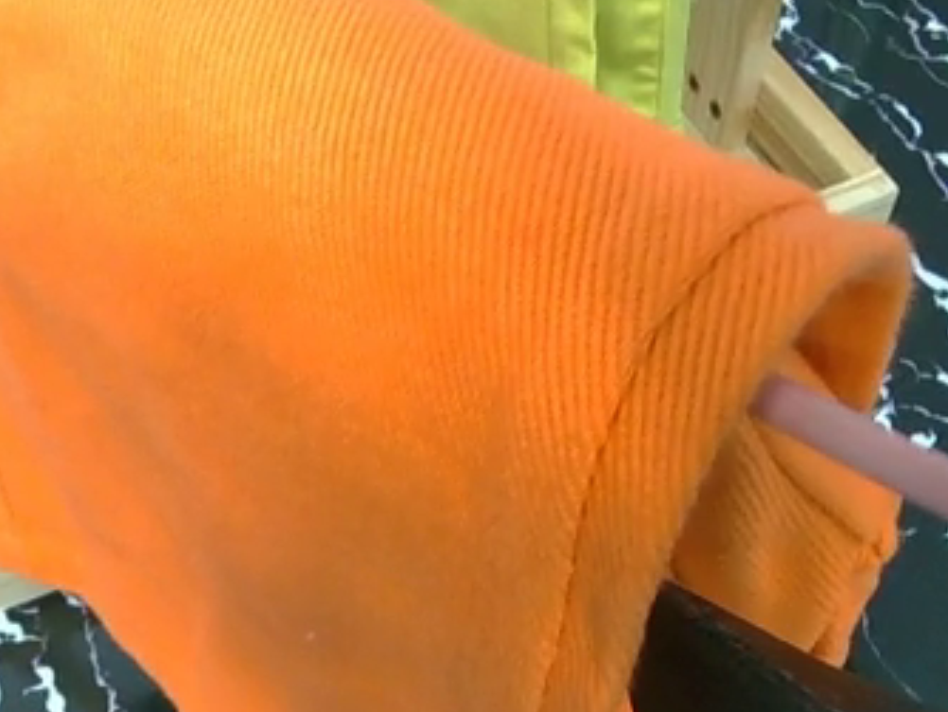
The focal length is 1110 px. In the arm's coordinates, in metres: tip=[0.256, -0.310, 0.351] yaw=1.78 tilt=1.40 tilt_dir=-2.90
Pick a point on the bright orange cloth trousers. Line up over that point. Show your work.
Bright orange cloth trousers: pixel (316, 350)
Where the gripper would land: (322, 661)
Gap right in the image ~ 0.006 m
Gap up in the image ~ 0.014 m
Image right, in the arm's axes = (cos(yaw), sin(yaw)) = (cos(1.78), sin(1.78)) = (-0.208, 0.978)
Image up, in the arm's axes = (-sin(yaw), cos(yaw)) = (-0.978, -0.208)
Move = gap right * image right + gap up * image up = 0.006 * (-0.208, 0.978) + 0.014 * (-0.978, -0.208) = (-0.015, 0.003) m
Goal = tip + move = (0.256, -0.310) + (-0.015, 0.003) = (0.241, -0.307) m
Distance to move = sqrt((-0.015)**2 + 0.003**2) = 0.015 m
Lined up already (within 0.02 m)? 0.015 < 0.02, so yes
